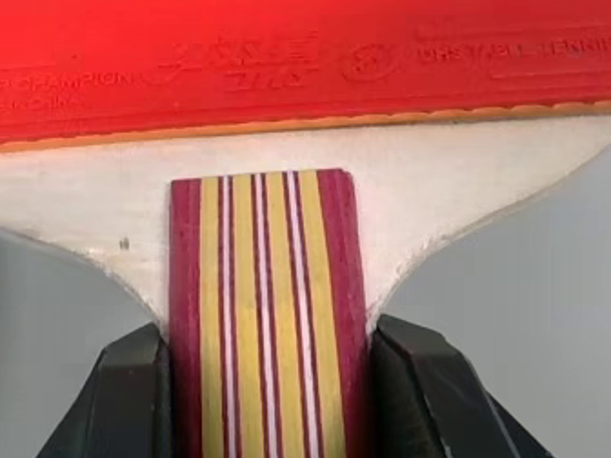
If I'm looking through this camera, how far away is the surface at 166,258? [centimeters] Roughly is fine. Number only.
10
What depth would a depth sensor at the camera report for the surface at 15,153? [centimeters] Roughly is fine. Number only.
10
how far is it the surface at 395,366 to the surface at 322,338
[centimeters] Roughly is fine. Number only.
1
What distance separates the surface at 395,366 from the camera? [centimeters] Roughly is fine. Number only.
8
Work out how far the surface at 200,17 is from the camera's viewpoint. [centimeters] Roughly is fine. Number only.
11
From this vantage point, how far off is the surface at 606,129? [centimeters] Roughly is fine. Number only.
11
